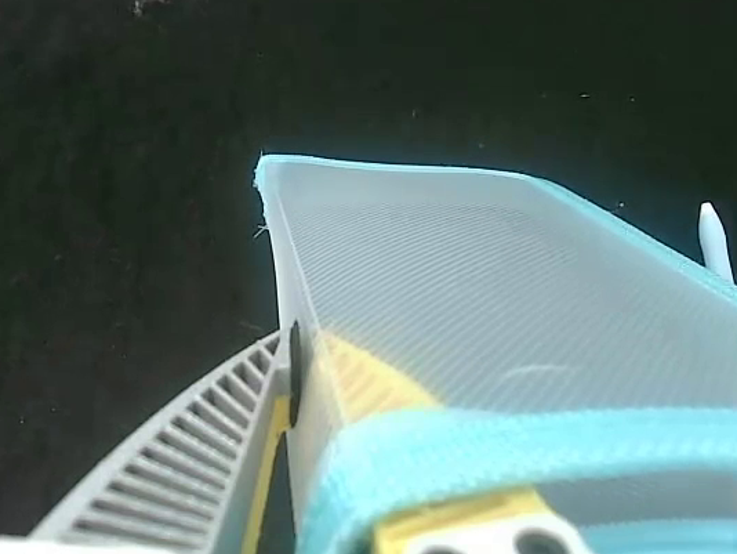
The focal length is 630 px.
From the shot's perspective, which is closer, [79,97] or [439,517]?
[439,517]

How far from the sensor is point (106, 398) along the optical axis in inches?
11.79

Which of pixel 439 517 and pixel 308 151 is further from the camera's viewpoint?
pixel 308 151

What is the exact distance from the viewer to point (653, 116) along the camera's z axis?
33.7 centimetres

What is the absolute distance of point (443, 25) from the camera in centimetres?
34.5

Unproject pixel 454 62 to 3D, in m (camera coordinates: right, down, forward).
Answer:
(0.047, -0.117, 0.341)

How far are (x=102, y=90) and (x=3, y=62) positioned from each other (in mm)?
56

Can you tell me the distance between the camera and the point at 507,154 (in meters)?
0.33

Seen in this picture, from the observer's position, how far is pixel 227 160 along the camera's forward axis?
0.33 meters

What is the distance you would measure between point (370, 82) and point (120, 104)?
0.13 meters

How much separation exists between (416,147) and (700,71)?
0.16 m

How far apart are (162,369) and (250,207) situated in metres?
0.09

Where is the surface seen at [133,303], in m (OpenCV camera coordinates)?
(-0.116, 0.013, 0.311)

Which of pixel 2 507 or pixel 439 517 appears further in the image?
pixel 2 507

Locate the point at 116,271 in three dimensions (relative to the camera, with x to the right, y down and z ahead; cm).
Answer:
(-12.6, -0.3, 31.4)

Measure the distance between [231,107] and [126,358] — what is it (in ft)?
0.46

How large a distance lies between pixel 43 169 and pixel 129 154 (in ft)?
0.14

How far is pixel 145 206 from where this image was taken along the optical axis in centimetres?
32.1

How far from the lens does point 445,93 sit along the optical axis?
0.34 metres

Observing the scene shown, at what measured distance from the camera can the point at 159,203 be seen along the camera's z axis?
322mm

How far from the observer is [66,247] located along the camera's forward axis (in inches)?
12.42
